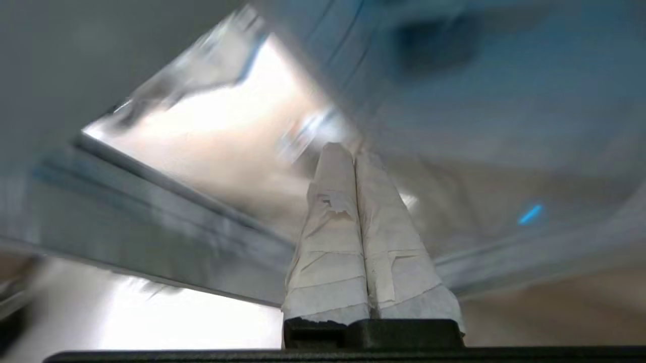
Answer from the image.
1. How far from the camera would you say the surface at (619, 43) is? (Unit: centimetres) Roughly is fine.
37 cm
